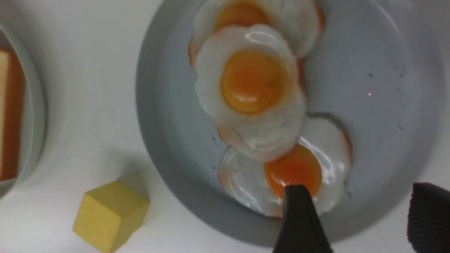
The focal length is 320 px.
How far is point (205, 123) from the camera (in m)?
0.226
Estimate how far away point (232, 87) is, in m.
0.198
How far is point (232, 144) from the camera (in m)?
0.208
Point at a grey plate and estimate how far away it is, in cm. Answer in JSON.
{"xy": [374, 66], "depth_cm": 18.9}
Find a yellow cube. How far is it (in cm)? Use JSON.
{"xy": [113, 207], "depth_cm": 22.5}
